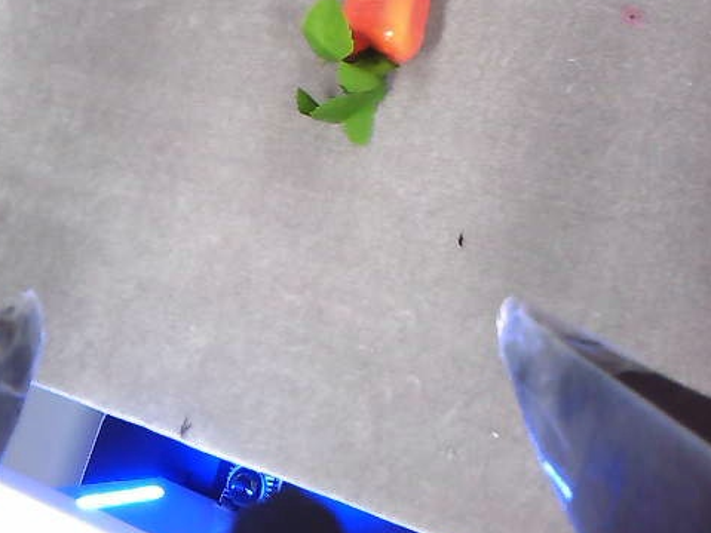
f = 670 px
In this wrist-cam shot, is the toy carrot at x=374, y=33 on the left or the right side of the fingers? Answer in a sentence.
To grasp the toy carrot at x=374, y=33, the jaws have to slide right.
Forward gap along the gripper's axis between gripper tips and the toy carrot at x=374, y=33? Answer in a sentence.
The remaining forward travel before the fingers are even with the toy carrot at x=374, y=33 is 0.206m.
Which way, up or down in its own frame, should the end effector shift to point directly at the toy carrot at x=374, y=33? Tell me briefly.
The gripper should go up.
